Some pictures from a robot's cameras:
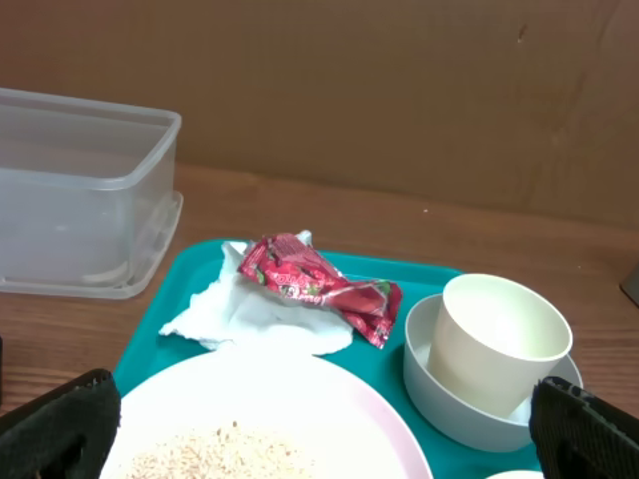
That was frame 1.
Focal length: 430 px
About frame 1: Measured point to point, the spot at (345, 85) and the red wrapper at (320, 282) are 311 millimeters apart.
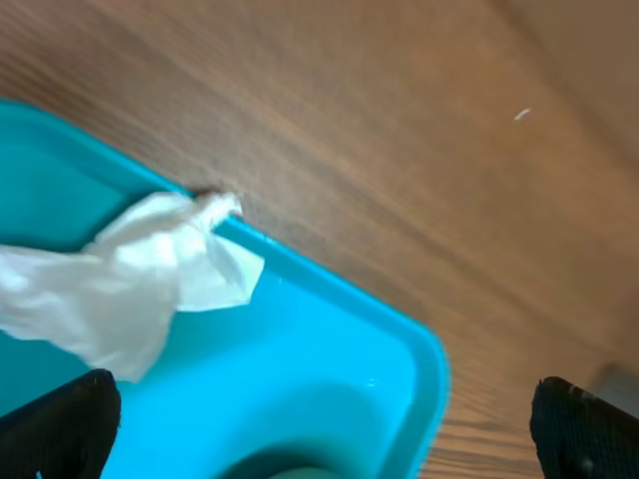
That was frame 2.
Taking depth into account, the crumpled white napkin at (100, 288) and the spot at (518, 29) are 300 millimeters apart.
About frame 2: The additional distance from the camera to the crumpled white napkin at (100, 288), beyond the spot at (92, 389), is 94 millimeters.
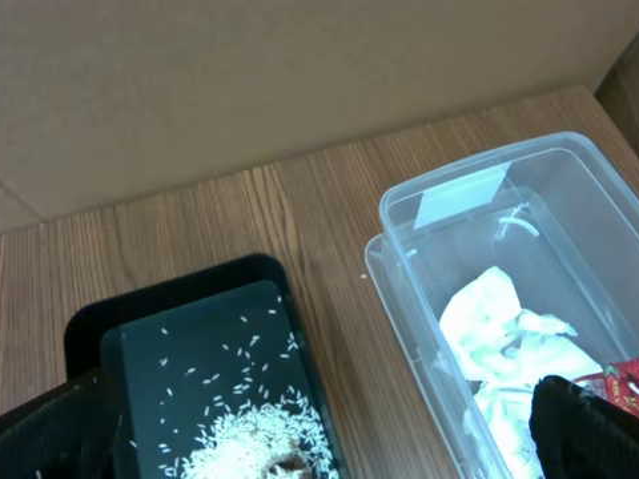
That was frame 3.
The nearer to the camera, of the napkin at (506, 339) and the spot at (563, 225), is the napkin at (506, 339).
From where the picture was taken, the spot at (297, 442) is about 351 millimeters away.
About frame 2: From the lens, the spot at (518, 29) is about 290 millimeters away.
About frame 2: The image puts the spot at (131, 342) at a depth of 192 millimeters.
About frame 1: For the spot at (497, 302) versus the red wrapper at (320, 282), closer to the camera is the spot at (497, 302).
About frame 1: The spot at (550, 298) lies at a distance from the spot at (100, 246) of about 432 millimeters.
